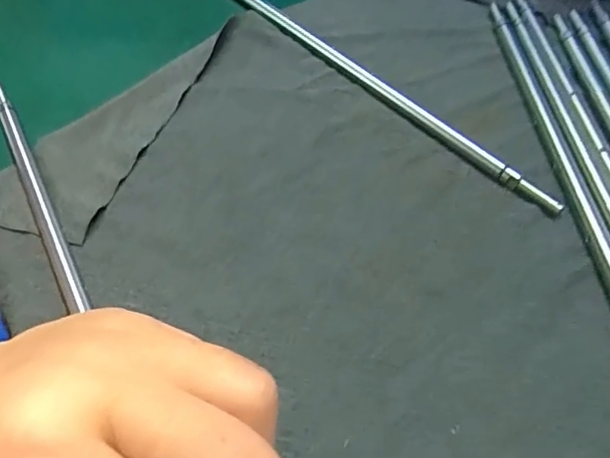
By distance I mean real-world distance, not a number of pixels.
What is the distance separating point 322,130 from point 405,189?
0.05 m

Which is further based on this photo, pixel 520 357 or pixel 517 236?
pixel 517 236

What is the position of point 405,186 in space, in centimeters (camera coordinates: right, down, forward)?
(4.2, -1.8, 21.8)

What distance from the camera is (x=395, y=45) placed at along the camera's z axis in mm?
290

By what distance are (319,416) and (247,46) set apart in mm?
205

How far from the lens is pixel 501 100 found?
0.25 meters

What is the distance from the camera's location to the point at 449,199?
0.21 metres

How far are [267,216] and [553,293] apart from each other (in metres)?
0.11

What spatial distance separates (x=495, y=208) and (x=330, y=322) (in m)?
0.09

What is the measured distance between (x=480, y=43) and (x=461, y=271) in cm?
16.4

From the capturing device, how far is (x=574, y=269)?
19.2cm

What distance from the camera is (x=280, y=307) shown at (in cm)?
18.3

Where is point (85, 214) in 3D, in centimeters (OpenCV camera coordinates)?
(-8.7, -0.6, 19.8)

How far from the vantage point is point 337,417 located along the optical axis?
15.6 centimetres

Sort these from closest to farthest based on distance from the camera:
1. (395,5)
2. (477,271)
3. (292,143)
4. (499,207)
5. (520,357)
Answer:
(520,357) < (477,271) < (499,207) < (292,143) < (395,5)

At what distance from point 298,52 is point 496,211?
0.457 ft

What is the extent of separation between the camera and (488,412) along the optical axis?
0.16m

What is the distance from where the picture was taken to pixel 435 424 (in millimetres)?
157

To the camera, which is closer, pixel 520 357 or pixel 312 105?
pixel 520 357

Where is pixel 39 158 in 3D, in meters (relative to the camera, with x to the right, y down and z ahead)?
(-0.114, -0.030, 0.214)

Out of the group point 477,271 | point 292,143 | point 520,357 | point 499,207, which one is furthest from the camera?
point 292,143

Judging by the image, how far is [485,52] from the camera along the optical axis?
28.3cm

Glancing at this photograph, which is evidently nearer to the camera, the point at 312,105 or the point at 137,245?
the point at 137,245
